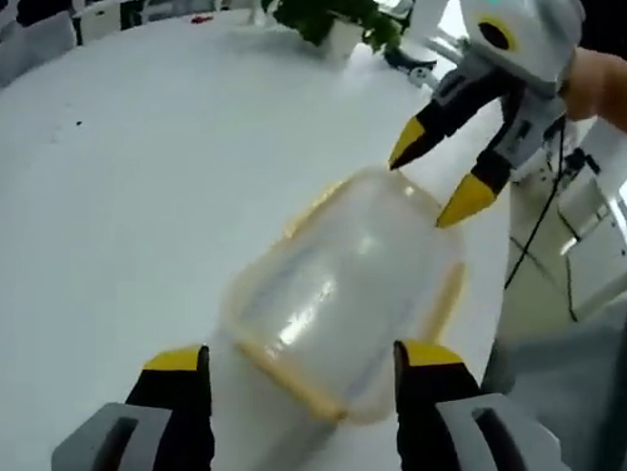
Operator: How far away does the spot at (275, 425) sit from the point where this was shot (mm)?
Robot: The depth is 150 mm.
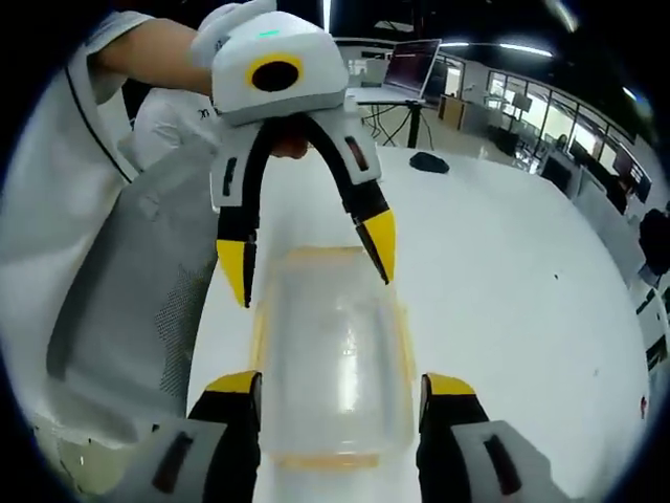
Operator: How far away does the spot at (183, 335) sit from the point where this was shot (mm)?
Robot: The depth is 235 mm.
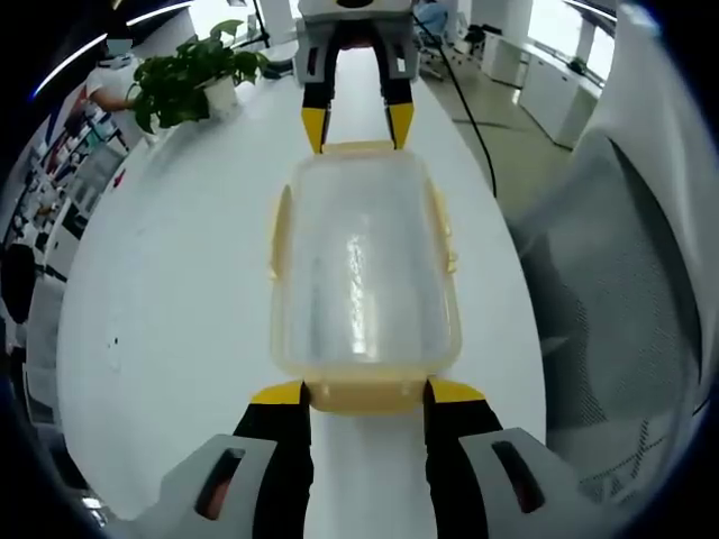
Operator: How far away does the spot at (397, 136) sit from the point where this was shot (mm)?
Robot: The depth is 180 mm.
